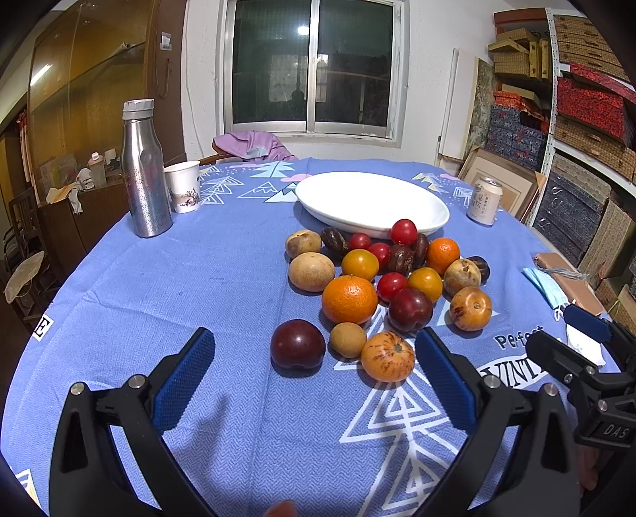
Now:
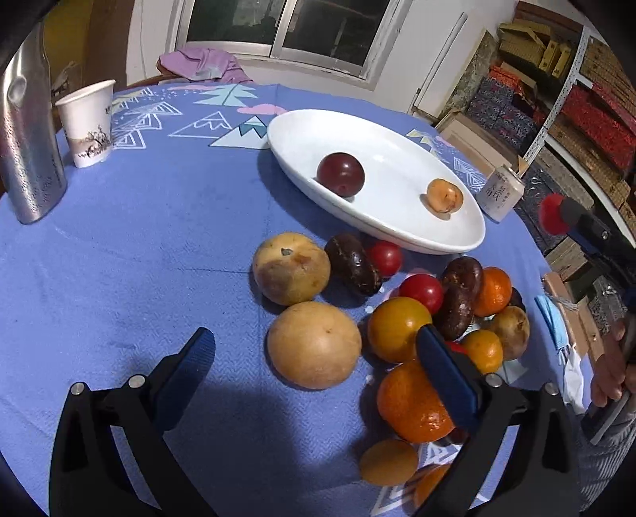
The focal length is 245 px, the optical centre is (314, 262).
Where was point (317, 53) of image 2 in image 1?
[345, 122]
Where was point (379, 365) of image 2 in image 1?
hidden
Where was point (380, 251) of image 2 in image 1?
[355, 238]
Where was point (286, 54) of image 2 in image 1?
[319, 127]
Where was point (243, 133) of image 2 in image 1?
[284, 194]
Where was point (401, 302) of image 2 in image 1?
[355, 250]
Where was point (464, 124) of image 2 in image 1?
[485, 158]
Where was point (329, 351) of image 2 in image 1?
[312, 264]
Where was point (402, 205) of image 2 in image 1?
[385, 220]
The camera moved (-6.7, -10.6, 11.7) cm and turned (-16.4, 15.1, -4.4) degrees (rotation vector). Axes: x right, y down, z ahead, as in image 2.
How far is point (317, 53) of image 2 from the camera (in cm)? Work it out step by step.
Match in image 1: (345, 122)
Lens distortion: too large to triangulate
Estimated depth ≈ 101.2 cm
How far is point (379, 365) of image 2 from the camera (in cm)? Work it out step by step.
Match in image 1: hidden, so can't triangulate
Estimated depth ≈ 13.4 cm
